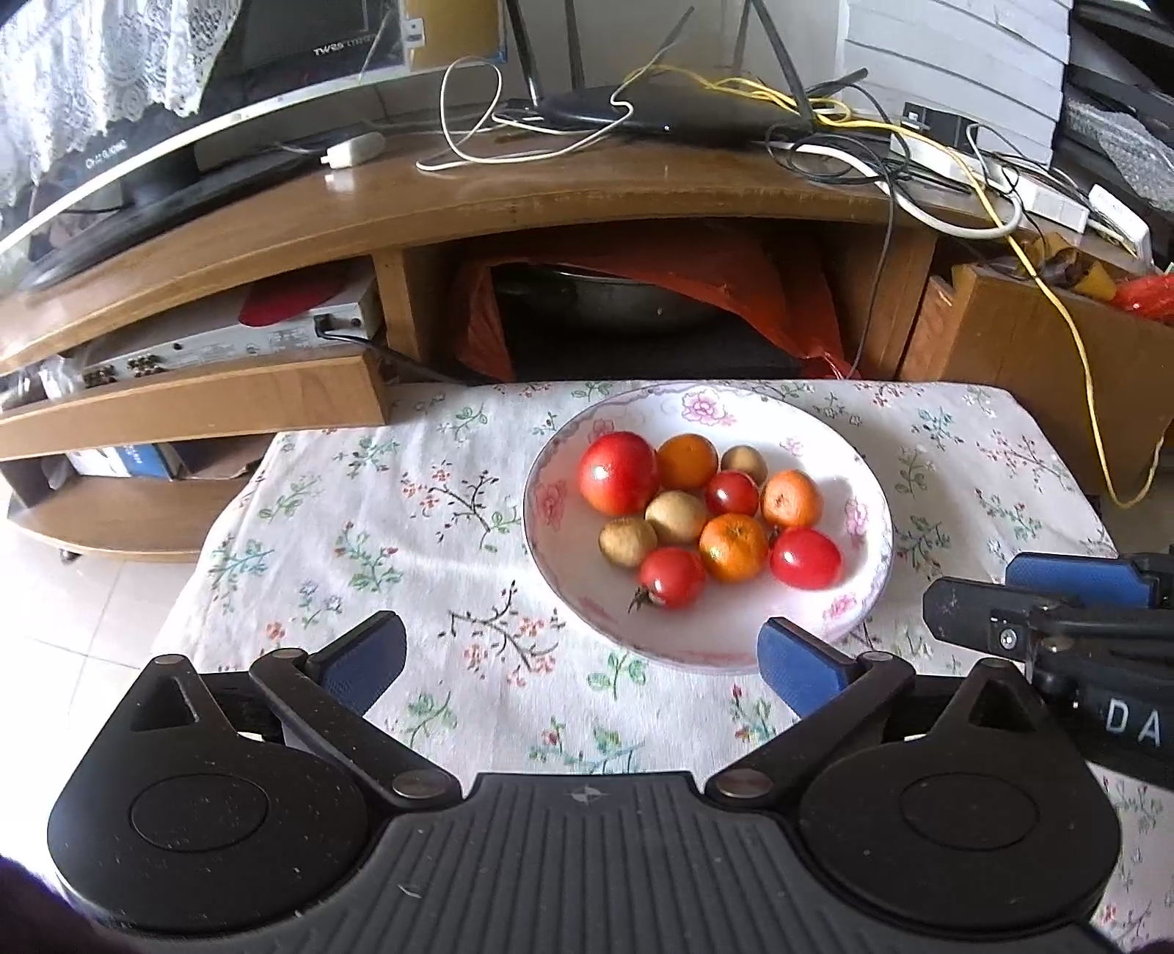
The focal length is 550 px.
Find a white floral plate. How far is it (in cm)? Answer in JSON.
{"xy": [715, 634], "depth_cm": 23.6}
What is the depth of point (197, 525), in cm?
47.9
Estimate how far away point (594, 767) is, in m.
0.207
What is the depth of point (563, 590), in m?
0.231
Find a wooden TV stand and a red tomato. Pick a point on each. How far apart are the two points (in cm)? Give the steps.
Wooden TV stand: pixel (381, 210), depth ≈ 28.4 cm
Red tomato: pixel (617, 468), depth ≈ 26.1 cm
Gap across the image ≈ 21.2 cm
Depth gap = 28.4 - 26.1 = 2.3 cm
Total distance = sqrt(gap across the image^2 + depth gap^2) = sqrt(21.2^2 + 2.3^2) = 21.3 cm
